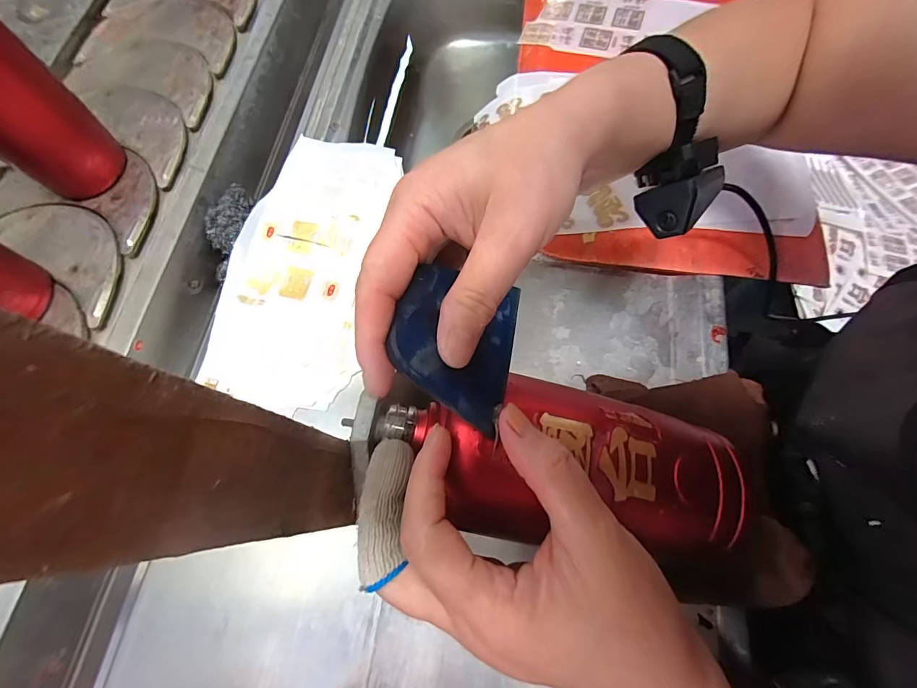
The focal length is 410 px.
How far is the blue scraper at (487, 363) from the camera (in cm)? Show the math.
Endpoints: (518, 288), (478, 431)
Physical span ≈ 6.7 cm
Span in pixels = √((518 − 478)² + (431 − 288)²) = 148 px
Distance from the camera = focal length × physical span / span in pixels = 410 × 6.7 / 148 = 18.6 cm
